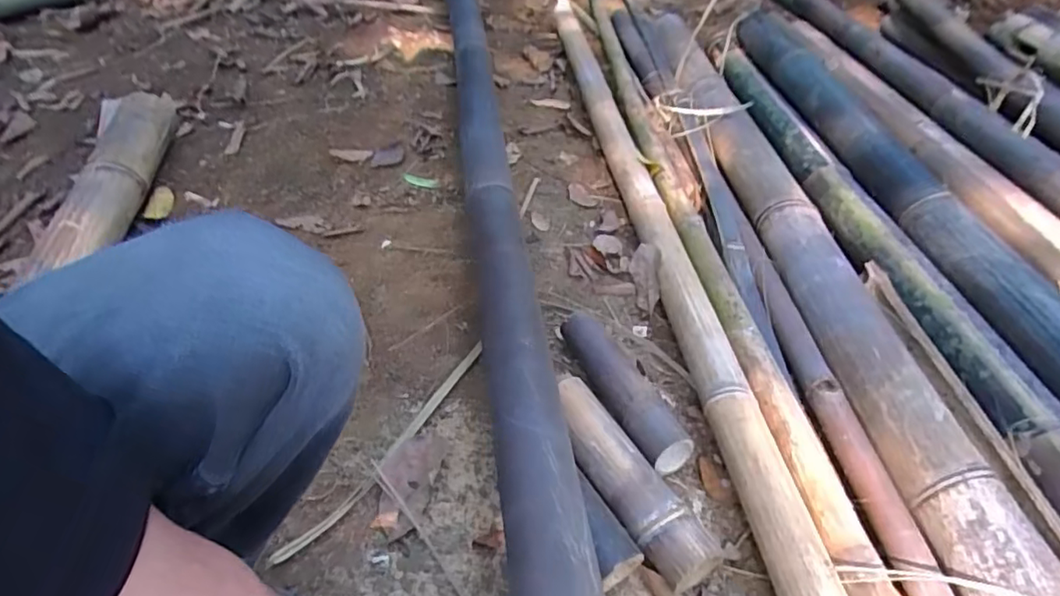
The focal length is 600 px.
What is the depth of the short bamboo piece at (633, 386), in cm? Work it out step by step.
Opposite edges: (570, 316), (682, 467)
Real size ≈ 24.2 cm
Size in pixels = √((682 − 570)² + (467 − 316)²) = 188 px
Depth = focal length × real size / size in pixels = 600 × 24.2 / 188 = 77.2 cm
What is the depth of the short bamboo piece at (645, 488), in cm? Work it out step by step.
Opposite edges: (558, 381), (713, 569)
Real size ≈ 27.1 cm
Size in pixels = √((713 − 558)² + (569 − 381)²) = 244 px
Depth = focal length × real size / size in pixels = 600 × 27.1 / 244 = 66.6 cm
